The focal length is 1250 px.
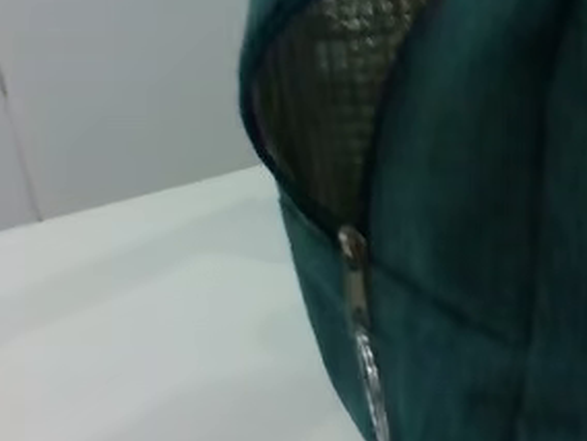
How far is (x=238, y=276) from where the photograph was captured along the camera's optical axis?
0.579 metres

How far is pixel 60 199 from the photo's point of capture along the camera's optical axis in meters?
1.319

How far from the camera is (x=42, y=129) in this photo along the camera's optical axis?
129.0cm

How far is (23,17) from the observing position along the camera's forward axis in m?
1.253

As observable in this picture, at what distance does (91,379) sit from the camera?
495 millimetres

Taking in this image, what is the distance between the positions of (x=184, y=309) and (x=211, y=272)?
0.047 m

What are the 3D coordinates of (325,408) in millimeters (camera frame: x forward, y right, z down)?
(423, 11, 63)

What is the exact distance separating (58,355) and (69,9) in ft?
2.591

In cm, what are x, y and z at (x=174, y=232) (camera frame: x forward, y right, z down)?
(66.4, -6.1, 0.6)

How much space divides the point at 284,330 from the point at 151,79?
2.735ft

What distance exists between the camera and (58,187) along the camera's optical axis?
4.314ft

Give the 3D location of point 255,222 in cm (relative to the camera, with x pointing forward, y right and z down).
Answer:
(66.3, -2.0, 0.1)

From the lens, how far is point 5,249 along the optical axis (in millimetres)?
691

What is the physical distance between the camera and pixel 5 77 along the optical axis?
1.265 m

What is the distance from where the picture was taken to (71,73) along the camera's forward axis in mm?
1281
